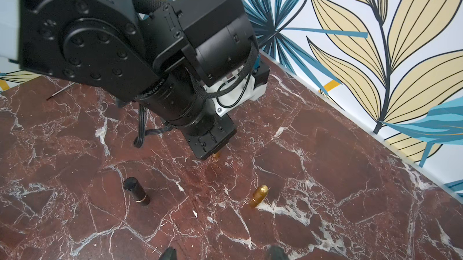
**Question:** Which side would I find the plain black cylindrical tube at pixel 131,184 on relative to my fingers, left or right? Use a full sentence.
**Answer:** To bring the tool in line with the plain black cylindrical tube at pixel 131,184, nudge it left.

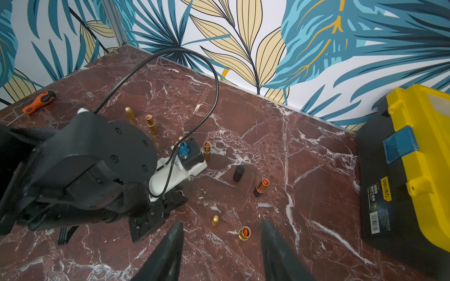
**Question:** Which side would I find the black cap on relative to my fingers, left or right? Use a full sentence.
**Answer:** To bring the tool in line with the black cap, nudge it right.

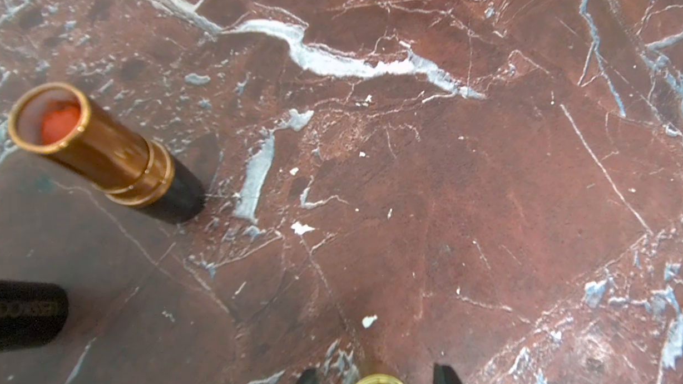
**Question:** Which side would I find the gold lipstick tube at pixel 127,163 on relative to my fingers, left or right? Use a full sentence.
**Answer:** To bring the tool in line with the gold lipstick tube at pixel 127,163, nudge it left.

